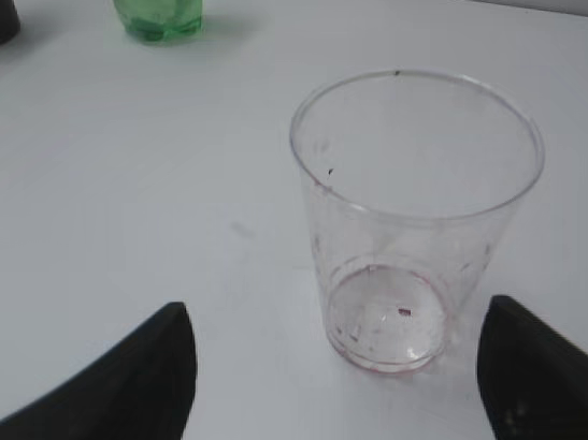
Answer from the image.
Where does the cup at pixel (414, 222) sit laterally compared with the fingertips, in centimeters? right by 1.9 centimeters
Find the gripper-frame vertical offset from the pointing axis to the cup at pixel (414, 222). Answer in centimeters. up by 2.2 centimeters
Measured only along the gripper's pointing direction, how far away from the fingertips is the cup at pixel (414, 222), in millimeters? 20 millimeters
